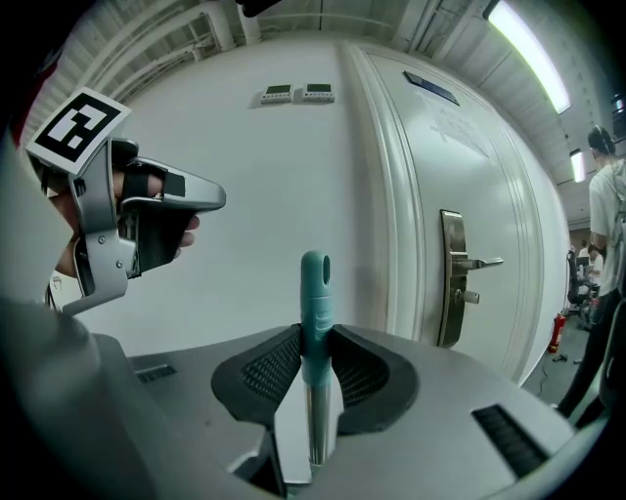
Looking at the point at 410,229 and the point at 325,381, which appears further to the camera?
the point at 410,229

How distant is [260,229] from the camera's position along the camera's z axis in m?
0.258

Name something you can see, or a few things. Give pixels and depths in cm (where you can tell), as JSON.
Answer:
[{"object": "white wall", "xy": [265, 186], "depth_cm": 26.6}, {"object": "door", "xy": [461, 165]}, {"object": "mop", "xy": [313, 282], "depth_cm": 9.5}]

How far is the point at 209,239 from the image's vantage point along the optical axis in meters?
0.251

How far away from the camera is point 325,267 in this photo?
0.317ft

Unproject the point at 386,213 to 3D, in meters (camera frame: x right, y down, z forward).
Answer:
(0.123, -0.066, 0.242)

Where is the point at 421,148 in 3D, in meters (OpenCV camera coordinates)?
(0.277, -0.272, 0.299)

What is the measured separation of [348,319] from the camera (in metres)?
0.252

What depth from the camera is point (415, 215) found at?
27.7cm

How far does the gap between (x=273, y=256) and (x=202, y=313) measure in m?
0.189

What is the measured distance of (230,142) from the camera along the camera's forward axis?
10.70 inches

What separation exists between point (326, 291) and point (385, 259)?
187 mm

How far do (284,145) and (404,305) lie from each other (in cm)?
40.8

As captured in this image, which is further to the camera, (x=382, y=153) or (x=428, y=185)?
(x=428, y=185)

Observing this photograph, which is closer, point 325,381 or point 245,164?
point 325,381

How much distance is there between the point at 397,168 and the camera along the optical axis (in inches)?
10.88

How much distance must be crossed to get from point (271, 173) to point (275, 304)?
251mm

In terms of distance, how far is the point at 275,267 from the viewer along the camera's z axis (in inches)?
9.98
